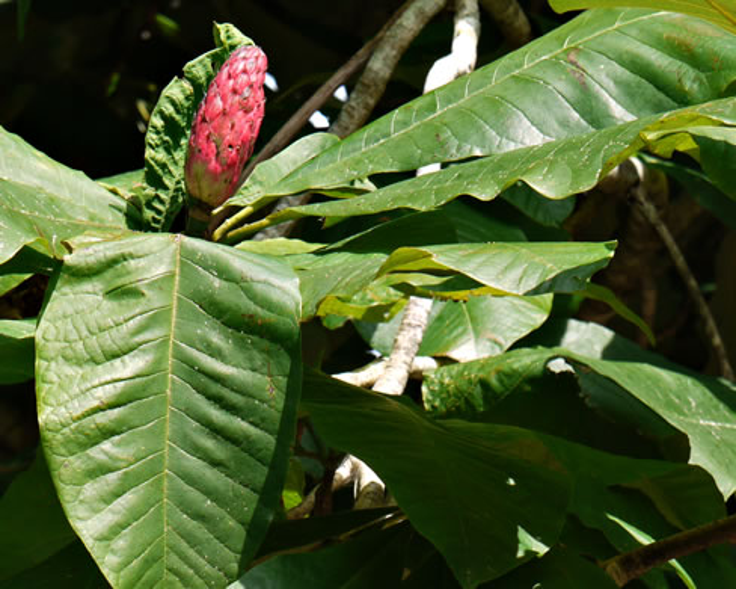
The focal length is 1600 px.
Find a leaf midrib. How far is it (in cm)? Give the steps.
Pixel: (168, 396)
Opposite edges: (165, 583), (177, 236)
Apparent span = √((177 - 165)² + (583 - 236)²) = 347 px
True span ≈ 18.4 cm
Distance = focal length × true span / apparent span = 1600 × 18.4 / 347 = 84.8 cm
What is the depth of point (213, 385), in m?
0.83
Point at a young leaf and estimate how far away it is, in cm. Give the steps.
Pixel: (178, 130)
Opposite edges: (147, 227), (217, 24)
Apparent span = √((217 - 147)² + (227 - 24)²) = 215 px
True span ≈ 13.3 cm
Distance = focal length × true span / apparent span = 1600 × 13.3 / 215 = 99.0 cm
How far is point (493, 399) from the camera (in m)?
1.18
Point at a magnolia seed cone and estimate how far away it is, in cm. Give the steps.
Pixel: (226, 127)
Opposite edges: (202, 201), (252, 46)
Apparent span = √((252 - 202)² + (201 - 46)²) = 163 px
True span ≈ 9.7 cm
Distance = focal length × true span / apparent span = 1600 × 9.7 / 163 = 95.2 cm
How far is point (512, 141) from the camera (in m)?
1.02
